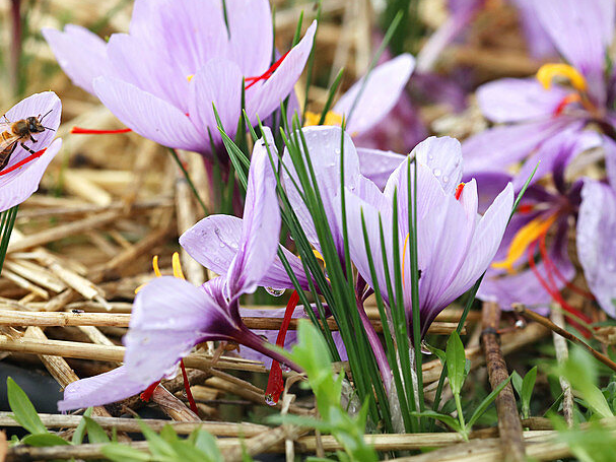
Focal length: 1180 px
What's the range from the camera to the red saffron thread seen at (x=280, y=343)? Tell me briefly. Roughly 201 mm.
Let's figure out how wide the red saffron thread seen at (x=280, y=343) is. Answer in a sentence. My estimate is 2 mm.
How far are the red saffron thread seen at (x=280, y=343) and the wilted flower seen at (x=192, y=304) from each other? Answer in a sentence. The distance is about 24 mm.
Please tell me how long the wilted flower seen at (x=192, y=304) is. Answer in a sentence. It's about 46 mm long.
